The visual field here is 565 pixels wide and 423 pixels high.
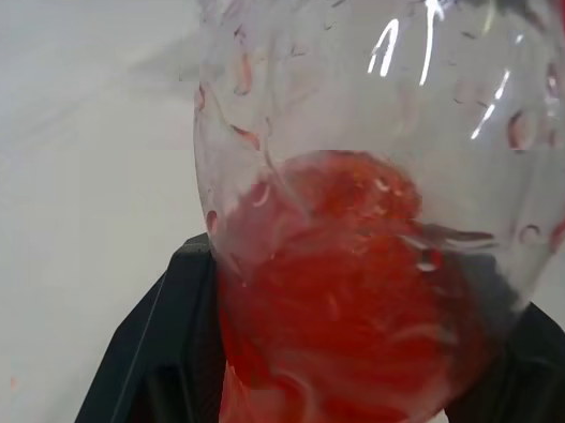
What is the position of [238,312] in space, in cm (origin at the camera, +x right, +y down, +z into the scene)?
(-0.7, 1.7, 7.1)

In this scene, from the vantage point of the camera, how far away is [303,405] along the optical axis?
2.75 inches

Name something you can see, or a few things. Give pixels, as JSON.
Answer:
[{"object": "red-orange drink", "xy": [350, 319]}]

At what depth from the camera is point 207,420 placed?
0.223ft

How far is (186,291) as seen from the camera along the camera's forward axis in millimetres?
69

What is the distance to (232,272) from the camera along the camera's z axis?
72 mm

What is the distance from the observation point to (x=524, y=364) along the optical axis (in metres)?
0.06

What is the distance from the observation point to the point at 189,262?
0.07 meters

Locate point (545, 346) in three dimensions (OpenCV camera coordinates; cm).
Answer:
(4.2, 2.1, 6.6)

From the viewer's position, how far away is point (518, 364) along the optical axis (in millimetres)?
63

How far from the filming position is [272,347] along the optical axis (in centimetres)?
6.8
